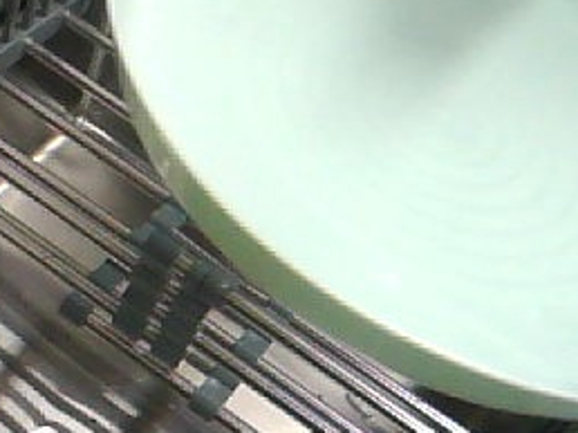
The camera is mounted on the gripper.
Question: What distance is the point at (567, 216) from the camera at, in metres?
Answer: 0.335 metres

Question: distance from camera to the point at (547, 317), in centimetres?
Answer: 30.6 centimetres

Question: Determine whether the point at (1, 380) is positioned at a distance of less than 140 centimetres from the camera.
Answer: Yes

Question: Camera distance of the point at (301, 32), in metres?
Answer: 0.339 metres

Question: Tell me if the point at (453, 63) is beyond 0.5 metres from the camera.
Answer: No

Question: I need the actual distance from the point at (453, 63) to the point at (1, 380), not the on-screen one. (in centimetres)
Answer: 33.3 centimetres

